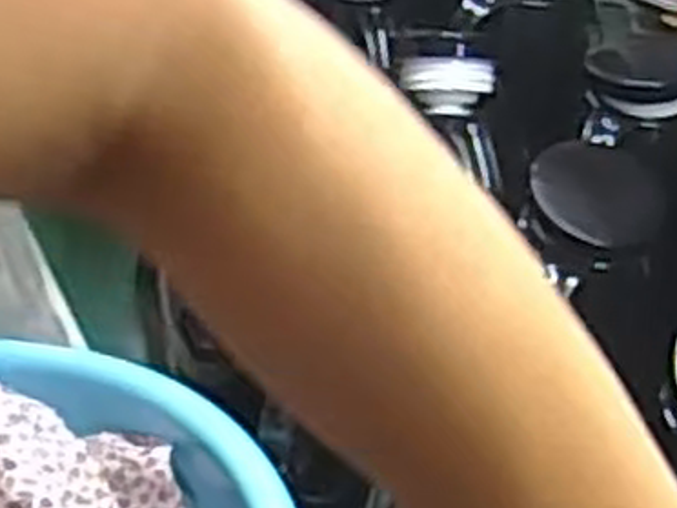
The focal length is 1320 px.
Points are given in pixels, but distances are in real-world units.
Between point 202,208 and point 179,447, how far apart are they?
0.452 meters

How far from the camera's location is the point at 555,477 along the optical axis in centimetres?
30.7

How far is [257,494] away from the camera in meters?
0.675

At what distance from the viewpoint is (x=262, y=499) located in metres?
0.670

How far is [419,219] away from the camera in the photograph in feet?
0.980

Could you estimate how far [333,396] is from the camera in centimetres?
31.0

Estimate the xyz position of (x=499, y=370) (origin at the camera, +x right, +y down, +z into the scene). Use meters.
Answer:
(0.037, 0.027, 0.302)

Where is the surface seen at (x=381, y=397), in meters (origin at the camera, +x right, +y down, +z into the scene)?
(0.010, 0.033, 0.304)

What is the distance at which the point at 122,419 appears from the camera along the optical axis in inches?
29.21

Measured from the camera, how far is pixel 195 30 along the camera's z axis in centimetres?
29.2

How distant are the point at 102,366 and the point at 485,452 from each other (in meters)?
0.476

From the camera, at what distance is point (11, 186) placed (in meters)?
0.302

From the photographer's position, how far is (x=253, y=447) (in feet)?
2.316

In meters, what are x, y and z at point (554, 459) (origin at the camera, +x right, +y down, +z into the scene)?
(0.050, 0.048, 0.307)
